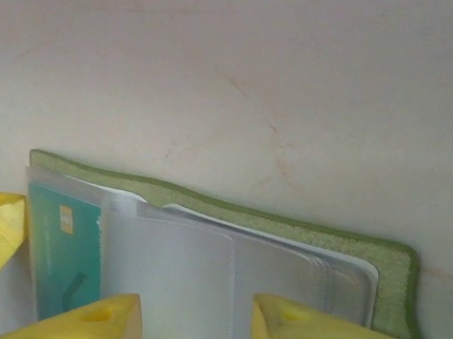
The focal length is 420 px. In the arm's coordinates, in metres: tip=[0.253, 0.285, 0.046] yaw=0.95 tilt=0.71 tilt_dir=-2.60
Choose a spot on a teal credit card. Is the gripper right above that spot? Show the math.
Teal credit card: pixel (64, 221)
Going straight down, the gripper lands at: (262, 269)
Offset right in the picture ≈ -0.090 m
Offset up in the picture ≈ -0.005 m (measured in the arm's xy plane; from this camera angle, the point appears above the landing spot)
Picture right, in the arm's axes = (cos(yaw), sin(yaw)) = (cos(0.95), sin(0.95)) = (0.582, 0.813)
Picture up, in the arm's axes = (-sin(yaw), cos(yaw)) = (-0.813, 0.582)
Move = offset right · picture right + offset up · picture up = -0.090 · (0.582, 0.813) + (-0.005) · (-0.813, 0.582) = (-0.048, -0.076) m
Target = tip + move = (0.253, 0.285) + (-0.048, -0.076) = (0.205, 0.209) m
Length of the move = √((-0.048)² + (-0.076)²) = 0.090 m
Lined up (within 0.02 m)? 0.090 ≥ 0.02, so no
